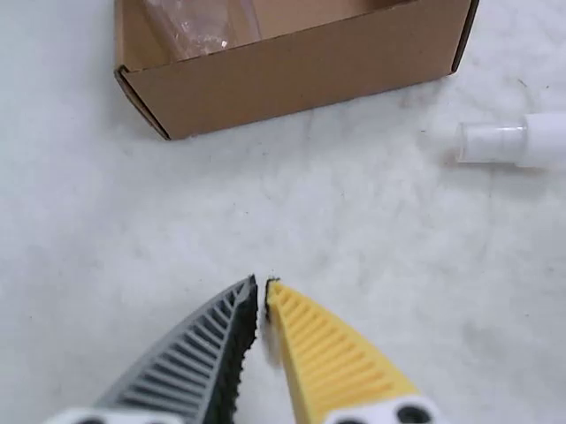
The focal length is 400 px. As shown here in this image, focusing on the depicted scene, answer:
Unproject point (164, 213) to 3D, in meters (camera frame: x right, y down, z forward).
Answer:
(-0.061, 0.000, 0.202)

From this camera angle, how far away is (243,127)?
21.6 cm

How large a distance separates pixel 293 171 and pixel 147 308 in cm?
9.4

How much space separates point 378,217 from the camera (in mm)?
183

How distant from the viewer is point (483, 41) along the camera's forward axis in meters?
0.213

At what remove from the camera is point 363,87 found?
20.4 centimetres

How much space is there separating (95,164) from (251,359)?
0.138m

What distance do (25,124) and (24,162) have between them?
0.093 ft

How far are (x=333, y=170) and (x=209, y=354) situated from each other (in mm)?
122

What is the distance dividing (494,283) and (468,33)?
0.112 m

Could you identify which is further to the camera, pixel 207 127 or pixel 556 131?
pixel 207 127

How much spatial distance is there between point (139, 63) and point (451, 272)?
170 mm

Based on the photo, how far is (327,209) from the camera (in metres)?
0.188

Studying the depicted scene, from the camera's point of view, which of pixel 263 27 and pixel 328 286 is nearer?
pixel 328 286

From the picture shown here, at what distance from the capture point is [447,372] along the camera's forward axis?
6.01 inches

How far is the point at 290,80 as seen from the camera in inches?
7.49

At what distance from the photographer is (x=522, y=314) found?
0.514 feet

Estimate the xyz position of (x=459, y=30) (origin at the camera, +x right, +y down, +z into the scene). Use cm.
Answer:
(7.8, -8.2, 17.9)

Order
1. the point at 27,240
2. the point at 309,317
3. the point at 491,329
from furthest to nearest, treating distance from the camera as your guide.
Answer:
the point at 27,240 > the point at 491,329 > the point at 309,317

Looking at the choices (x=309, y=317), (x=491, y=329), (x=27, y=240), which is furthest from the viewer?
(x=27, y=240)

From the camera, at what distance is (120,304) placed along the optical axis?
0.607 feet

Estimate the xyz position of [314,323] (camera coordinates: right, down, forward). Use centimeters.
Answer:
(0.8, 3.0, 10.9)

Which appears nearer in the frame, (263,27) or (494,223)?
(494,223)
